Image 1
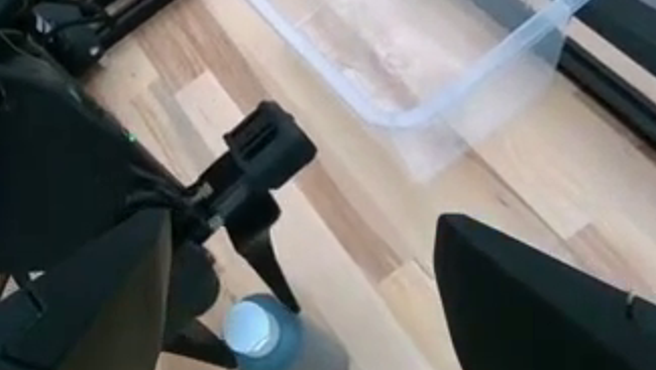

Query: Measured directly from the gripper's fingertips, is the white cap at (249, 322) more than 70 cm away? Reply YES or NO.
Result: NO
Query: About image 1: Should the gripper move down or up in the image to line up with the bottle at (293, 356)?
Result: Down
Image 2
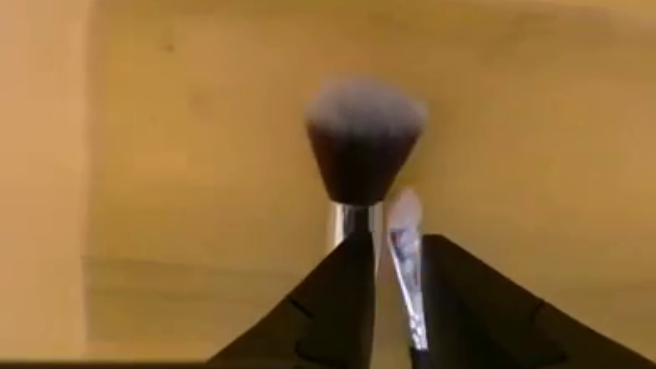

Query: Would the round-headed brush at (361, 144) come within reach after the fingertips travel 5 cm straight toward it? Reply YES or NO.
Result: YES
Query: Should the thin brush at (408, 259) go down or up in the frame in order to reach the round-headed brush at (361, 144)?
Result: Up
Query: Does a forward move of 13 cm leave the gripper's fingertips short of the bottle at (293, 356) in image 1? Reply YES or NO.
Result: YES
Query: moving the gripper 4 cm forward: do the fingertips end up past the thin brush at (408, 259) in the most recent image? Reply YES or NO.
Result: YES
